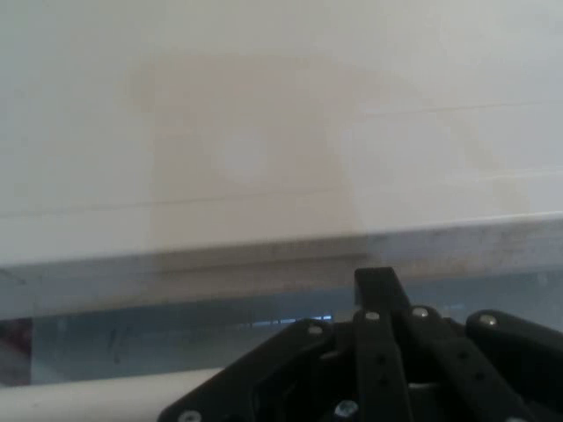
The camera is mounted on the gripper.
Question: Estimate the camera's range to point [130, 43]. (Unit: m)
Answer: Approximately 0.240 m

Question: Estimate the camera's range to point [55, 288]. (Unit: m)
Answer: Approximately 0.206 m

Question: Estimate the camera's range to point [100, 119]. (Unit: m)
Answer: Approximately 0.220 m

